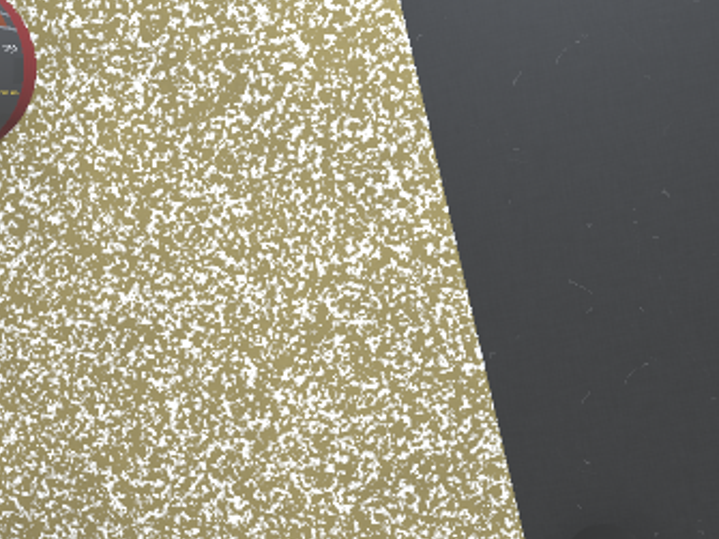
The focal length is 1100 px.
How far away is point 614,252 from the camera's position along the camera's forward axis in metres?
1.24

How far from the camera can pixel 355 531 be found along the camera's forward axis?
15.32 inches

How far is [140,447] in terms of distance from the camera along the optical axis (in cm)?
38.4

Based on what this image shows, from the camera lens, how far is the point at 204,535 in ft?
1.28

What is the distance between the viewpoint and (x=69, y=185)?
36.9 cm

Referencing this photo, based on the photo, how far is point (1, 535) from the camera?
15.29 inches

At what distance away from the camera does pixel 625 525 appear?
1291 mm

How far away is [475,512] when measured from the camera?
15.30 inches

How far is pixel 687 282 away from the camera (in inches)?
49.17
